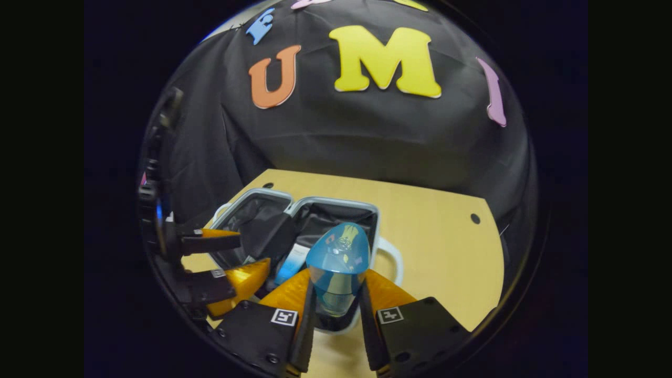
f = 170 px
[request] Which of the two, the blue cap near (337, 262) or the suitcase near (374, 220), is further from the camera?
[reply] suitcase
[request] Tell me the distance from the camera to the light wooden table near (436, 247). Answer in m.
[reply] 0.397
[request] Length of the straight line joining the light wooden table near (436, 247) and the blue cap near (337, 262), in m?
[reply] 0.426
